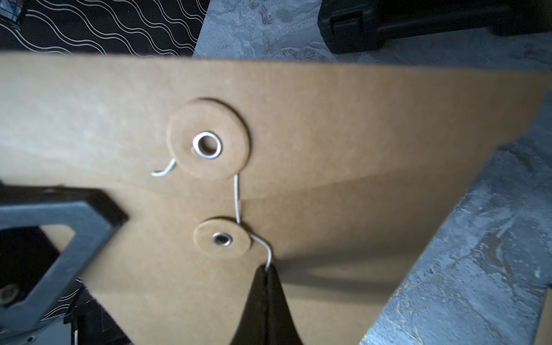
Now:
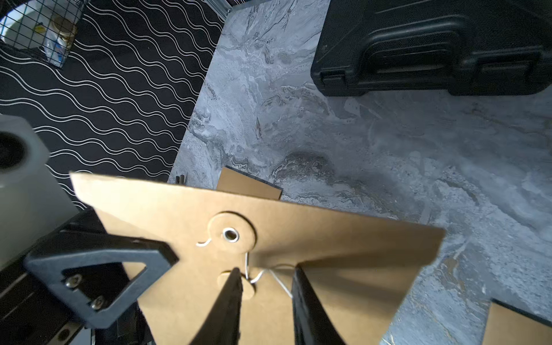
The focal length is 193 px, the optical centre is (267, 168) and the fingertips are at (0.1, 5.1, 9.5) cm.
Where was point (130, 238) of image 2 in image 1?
[41, 187]
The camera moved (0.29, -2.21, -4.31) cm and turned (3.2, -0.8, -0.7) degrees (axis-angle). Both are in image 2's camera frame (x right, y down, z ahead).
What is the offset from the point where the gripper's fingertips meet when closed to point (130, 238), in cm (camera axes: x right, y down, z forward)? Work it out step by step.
Match in image 1: (41, 187)
Lens distortion: small
Corrected for the turn = (41, 187) rotated by (-3.2, 0.8, 0.7) degrees = (46, 195)
Parallax in x = 46 - 130 = -84 px
Pixels from centre = 46 - 267 = -221 px
Depth = (focal length * move right - pixels from centre * move ahead) / parallax = (193 * 0.29 - (-221) * (-4.31)) / (-84) = (55.97 - 952.51) / (-84) = -896.54 / (-84) = 10.7 cm
Right of the camera ≈ -7.6 cm
Down from the camera ≈ 3.6 cm
From the fingertips = (right, down, depth) - fingertips = (-7.6, 3.6, 10.7) - (0.1, 5.1, 9.5) = (-7.7, -1.5, 1.2) cm
If I closed now, would that point be between the fingertips? no
